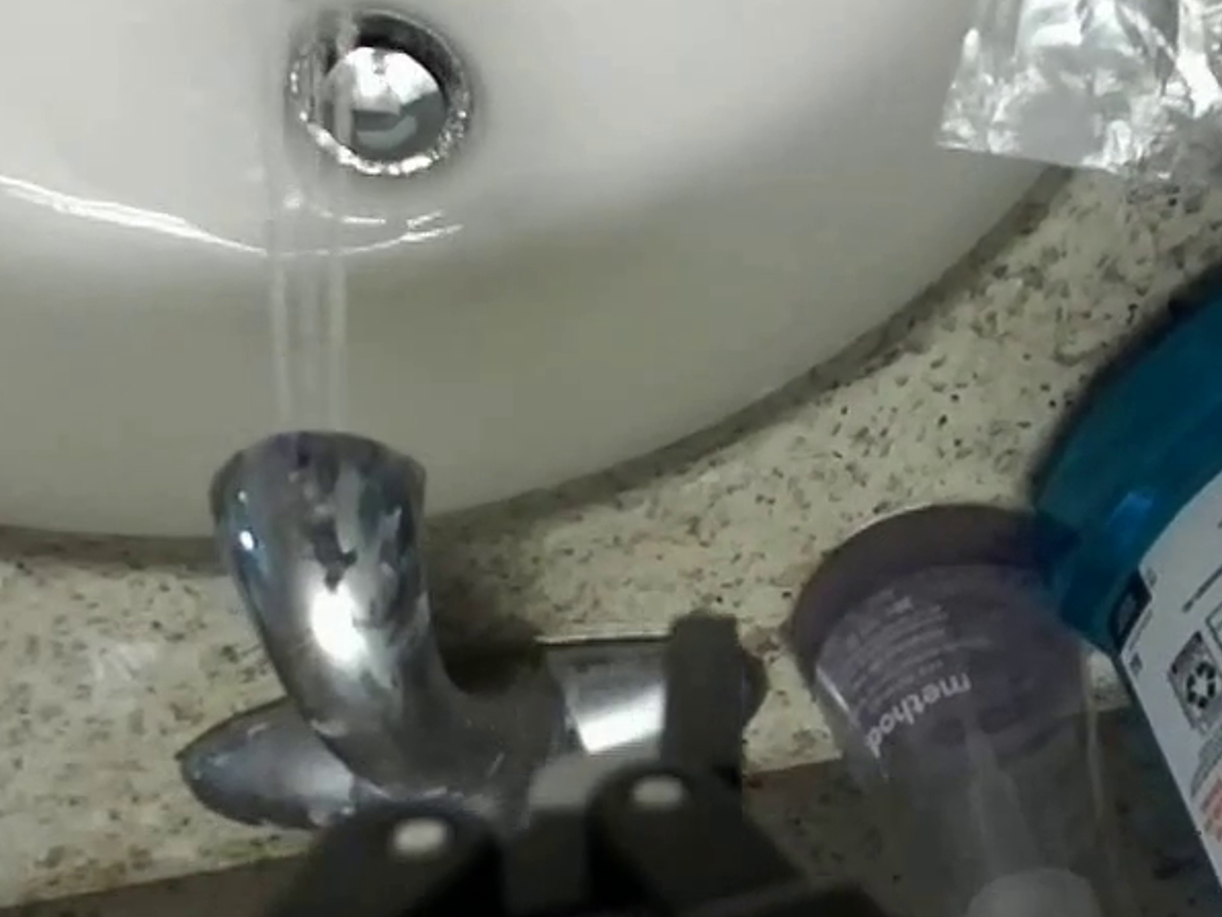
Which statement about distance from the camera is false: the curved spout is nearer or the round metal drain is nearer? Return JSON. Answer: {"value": "the round metal drain is nearer"}
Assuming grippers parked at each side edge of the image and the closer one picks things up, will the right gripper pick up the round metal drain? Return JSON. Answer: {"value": "no"}
